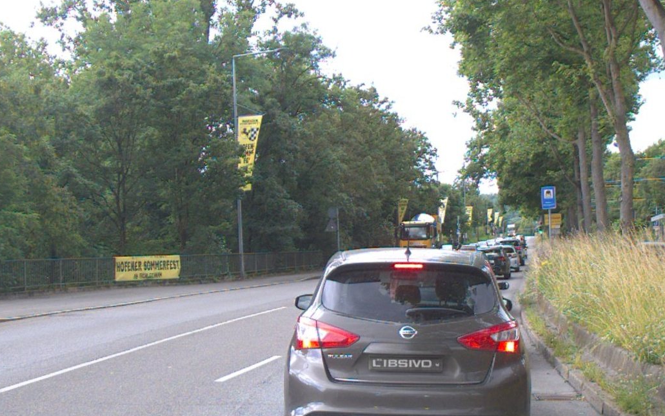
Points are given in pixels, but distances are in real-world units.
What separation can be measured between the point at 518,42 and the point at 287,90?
1649 inches

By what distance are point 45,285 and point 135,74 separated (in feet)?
39.0

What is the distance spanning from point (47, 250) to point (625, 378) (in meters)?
33.8

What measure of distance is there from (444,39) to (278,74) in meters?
41.5

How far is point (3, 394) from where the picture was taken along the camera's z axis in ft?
36.0

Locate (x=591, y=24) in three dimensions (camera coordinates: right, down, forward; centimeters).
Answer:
(582, -392, 2349)

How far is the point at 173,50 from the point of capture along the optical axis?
48.3 meters

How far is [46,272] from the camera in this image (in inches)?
1429

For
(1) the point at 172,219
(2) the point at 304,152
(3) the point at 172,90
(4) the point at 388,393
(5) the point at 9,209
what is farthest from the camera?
(2) the point at 304,152

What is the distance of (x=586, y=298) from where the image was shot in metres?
14.9

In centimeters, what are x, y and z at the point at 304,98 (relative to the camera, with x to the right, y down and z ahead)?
(-188, -682, 6868)

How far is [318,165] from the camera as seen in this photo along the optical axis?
61.7 m

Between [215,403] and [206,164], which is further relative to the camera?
[206,164]

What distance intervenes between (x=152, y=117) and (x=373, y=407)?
42.5 meters

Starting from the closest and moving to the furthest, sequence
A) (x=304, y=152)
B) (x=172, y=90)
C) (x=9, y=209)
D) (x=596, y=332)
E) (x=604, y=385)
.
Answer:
(x=604, y=385) < (x=596, y=332) < (x=9, y=209) < (x=172, y=90) < (x=304, y=152)

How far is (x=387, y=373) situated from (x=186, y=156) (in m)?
39.5

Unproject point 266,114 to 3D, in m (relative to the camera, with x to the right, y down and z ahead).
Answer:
(-3.57, -4.85, 56.96)

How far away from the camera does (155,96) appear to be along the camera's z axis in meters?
46.4

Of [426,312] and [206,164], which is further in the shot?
[206,164]

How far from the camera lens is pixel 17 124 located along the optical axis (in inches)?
1443

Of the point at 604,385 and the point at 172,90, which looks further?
the point at 172,90

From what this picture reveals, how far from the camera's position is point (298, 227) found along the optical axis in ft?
197

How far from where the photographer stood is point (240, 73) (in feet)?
179
